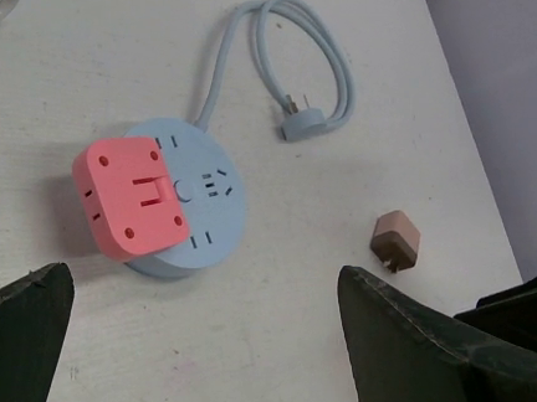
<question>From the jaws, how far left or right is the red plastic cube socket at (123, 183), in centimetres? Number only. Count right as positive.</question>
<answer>-4.6</answer>
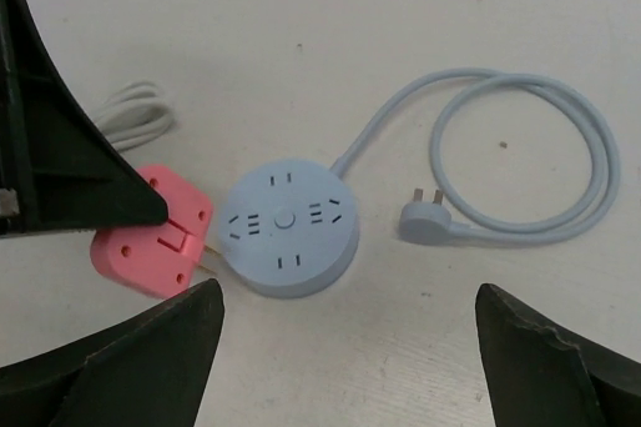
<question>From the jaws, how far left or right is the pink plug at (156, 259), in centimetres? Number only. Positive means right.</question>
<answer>-10.7</answer>
